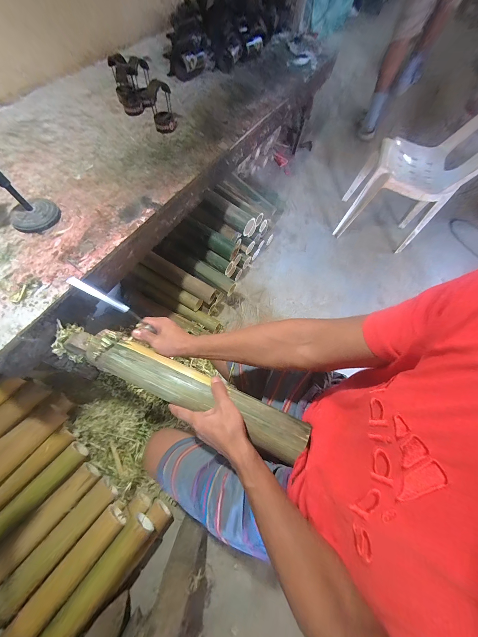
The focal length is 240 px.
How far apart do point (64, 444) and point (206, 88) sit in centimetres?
134.3

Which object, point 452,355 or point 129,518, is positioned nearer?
point 452,355

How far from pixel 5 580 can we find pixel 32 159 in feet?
3.649

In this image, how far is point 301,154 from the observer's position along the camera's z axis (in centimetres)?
173.1

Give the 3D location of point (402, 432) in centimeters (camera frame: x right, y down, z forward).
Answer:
(15.5, 10.9, 22.6)

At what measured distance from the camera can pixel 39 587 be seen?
59.3cm

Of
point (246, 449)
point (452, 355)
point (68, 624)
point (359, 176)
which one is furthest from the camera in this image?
point (359, 176)

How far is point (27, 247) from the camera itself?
0.564 metres

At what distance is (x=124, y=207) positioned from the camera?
0.630 meters

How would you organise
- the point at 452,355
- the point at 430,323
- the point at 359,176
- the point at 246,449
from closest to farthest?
the point at 452,355
the point at 430,323
the point at 246,449
the point at 359,176

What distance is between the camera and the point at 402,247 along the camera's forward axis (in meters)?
1.426

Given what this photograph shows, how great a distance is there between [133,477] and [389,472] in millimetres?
777

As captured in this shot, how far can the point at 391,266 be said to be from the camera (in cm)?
152.7

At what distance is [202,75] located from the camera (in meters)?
0.960

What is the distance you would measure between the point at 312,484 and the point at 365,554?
0.153m

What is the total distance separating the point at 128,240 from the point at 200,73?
2.899 ft

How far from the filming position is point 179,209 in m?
0.732

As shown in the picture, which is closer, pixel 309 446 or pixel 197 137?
pixel 309 446

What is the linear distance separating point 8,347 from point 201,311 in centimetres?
66.7

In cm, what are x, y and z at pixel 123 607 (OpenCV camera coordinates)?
(-30.5, 76.4, 62.8)

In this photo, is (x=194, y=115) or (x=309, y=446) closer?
(x=309, y=446)

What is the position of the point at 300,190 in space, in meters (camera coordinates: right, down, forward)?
(0.408, -0.854, 1.575)

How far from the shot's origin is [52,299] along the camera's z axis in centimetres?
50.9
